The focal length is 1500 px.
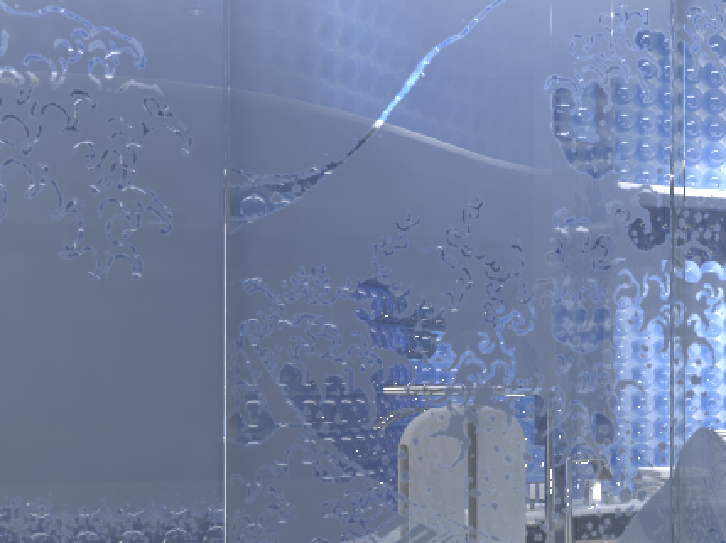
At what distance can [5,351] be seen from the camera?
304 centimetres

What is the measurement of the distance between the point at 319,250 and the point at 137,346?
0.43m

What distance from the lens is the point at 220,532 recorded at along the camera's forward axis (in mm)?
3141

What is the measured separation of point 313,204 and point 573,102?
2.20 feet

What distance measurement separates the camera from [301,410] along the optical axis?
3191 millimetres

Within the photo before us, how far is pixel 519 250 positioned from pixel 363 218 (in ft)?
1.22

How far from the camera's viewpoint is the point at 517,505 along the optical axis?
3.33 meters

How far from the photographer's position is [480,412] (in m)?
3.32

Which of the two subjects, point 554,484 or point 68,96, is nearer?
point 68,96

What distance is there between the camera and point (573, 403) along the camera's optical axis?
3392 mm

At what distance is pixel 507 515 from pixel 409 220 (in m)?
0.69

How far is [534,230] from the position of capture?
3.39 meters

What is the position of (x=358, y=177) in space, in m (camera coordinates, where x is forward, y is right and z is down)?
(3.27, -0.01, -0.20)

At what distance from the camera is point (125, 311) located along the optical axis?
3.11m

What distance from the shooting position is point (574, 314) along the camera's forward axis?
3407 millimetres

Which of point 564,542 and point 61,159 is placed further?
point 564,542

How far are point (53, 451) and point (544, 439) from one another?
1.07 meters

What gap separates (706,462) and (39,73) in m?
1.71

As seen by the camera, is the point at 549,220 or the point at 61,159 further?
the point at 549,220

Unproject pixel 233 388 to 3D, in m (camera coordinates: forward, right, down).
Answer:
(3.15, -0.26, 0.24)

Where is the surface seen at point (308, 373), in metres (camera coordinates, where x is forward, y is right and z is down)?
(3.20, -0.11, 0.22)
